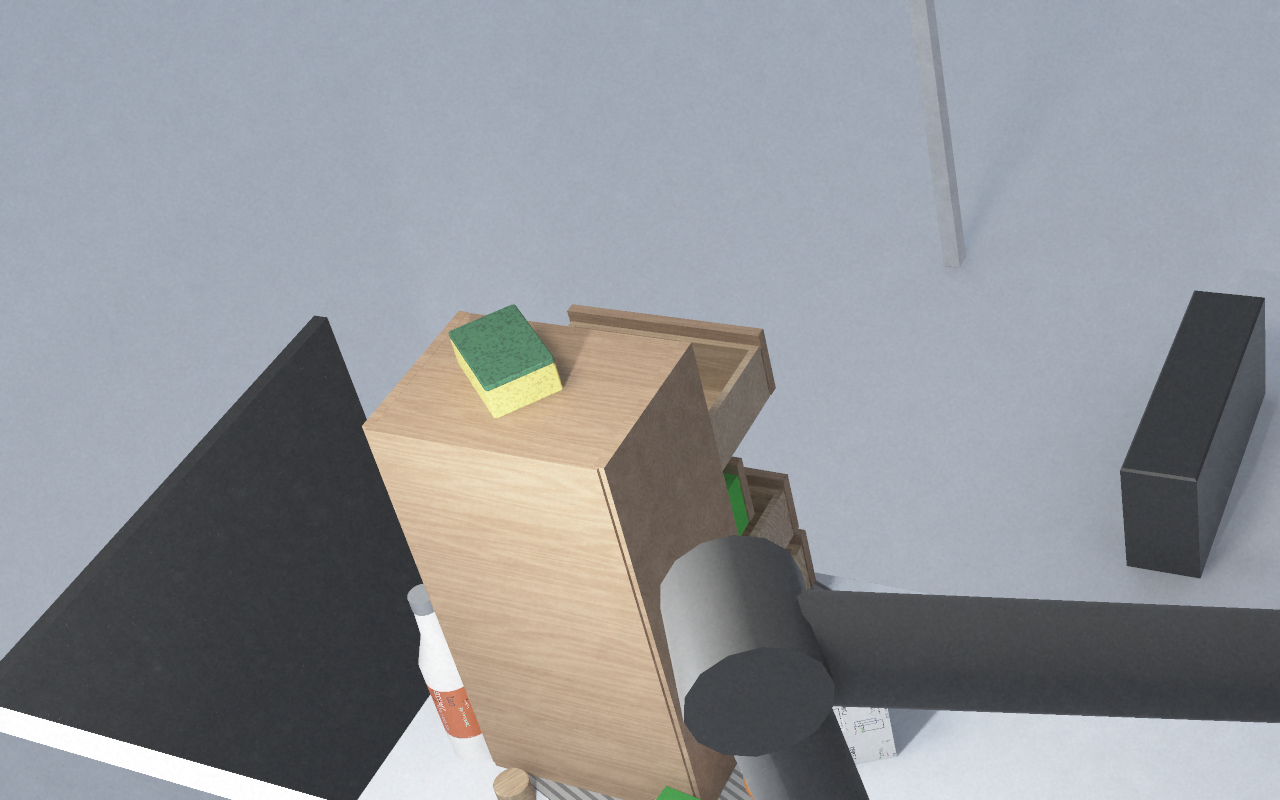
I'd like the distance from the camera to the spot at pixel column 853, row 718. (Unit: m) Format: JSON
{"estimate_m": 1.90}
How much greater is the camera distance to the spot at pixel column 859, row 7 than to the sponge at column 505, row 361, in m? Format: JSON
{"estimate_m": 3.43}
How far is the cylinder at column 513, row 785 from where the picture was taken, in m? Format: JSON
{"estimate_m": 1.98}
Estimate the camera's range to the spot at pixel column 549, row 450. (Unit: m) Format: JSON
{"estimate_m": 1.67}
Check: the spot at pixel column 675, row 438 nearer than 2.7 m to camera? Format: JSON
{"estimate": true}
What depth does the camera see the spot at pixel column 924, row 584 at, in m? Format: JSON
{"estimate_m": 3.41}
Any idea how far the sponge at column 505, row 361 is from the cylinder at column 513, row 785, in m? Format: JSON
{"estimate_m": 0.51}
what's the real distance the spot at pixel column 859, row 7 to the spot at pixel column 957, row 610
(Unit: m) Format: JSON
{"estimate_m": 4.04}
